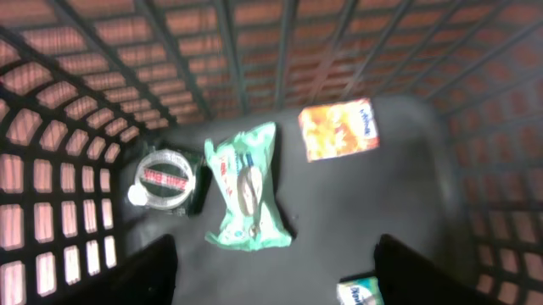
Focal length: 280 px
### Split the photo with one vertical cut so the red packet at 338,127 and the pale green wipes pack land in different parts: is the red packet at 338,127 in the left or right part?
right

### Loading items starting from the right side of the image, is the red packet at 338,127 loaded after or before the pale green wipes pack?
before

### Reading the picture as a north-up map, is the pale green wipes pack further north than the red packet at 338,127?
no

